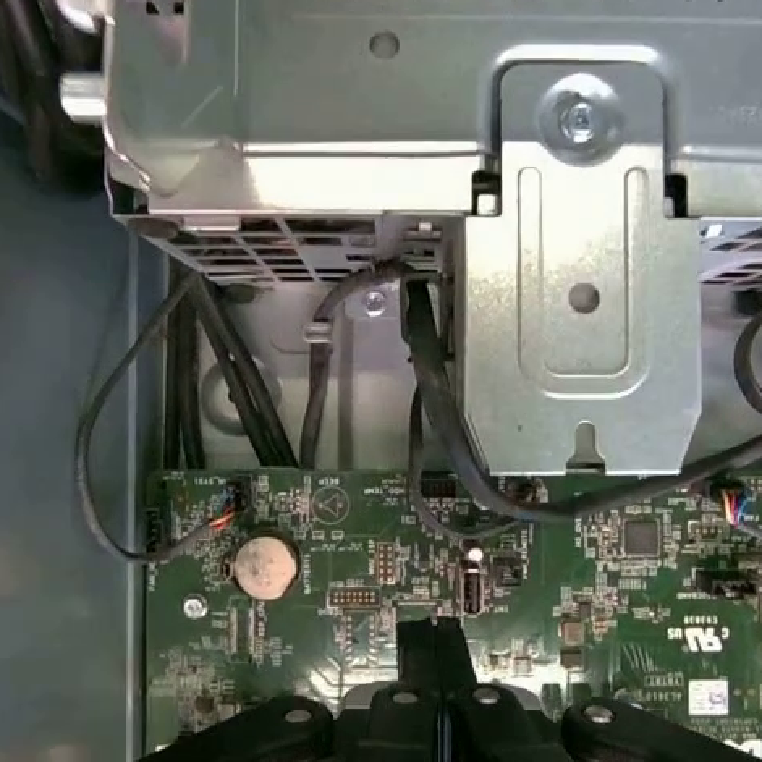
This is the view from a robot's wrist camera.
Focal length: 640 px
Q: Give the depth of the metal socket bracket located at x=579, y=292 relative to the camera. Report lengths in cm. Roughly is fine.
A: I'd say 13 cm.
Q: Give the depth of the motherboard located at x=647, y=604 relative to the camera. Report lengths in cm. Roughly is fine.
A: I'd say 21 cm.
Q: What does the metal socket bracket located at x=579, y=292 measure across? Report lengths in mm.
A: Somewhere near 48 mm.
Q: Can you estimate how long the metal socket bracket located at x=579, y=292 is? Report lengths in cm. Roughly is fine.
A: It's about 8 cm long.
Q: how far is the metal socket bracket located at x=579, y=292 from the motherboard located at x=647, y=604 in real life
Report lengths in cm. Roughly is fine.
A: Approximately 13 cm.
